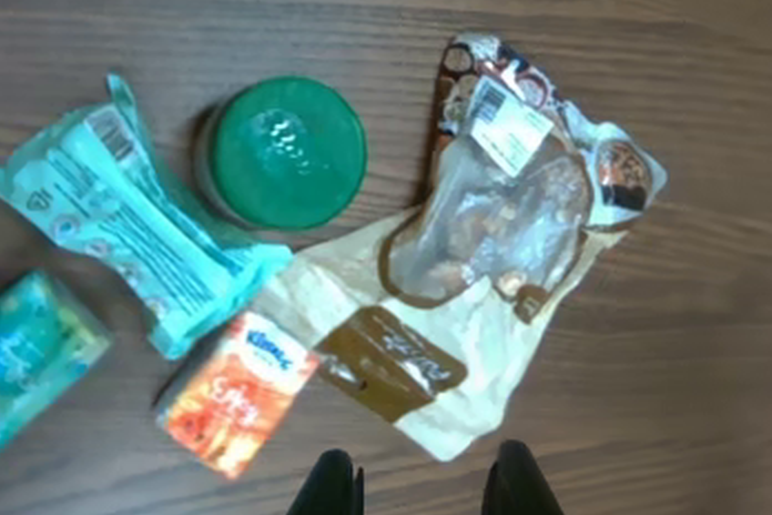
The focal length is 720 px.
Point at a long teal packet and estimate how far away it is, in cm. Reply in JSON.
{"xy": [123, 214], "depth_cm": 32.8}
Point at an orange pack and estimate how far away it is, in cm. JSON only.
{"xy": [236, 394], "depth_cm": 35.7}
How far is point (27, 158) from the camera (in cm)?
33.0
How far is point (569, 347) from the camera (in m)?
0.462
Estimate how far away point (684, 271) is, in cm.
49.2
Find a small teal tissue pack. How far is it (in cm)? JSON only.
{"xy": [5, 360], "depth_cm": 31.8}
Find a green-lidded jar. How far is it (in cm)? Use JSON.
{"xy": [280, 149], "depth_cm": 30.1}
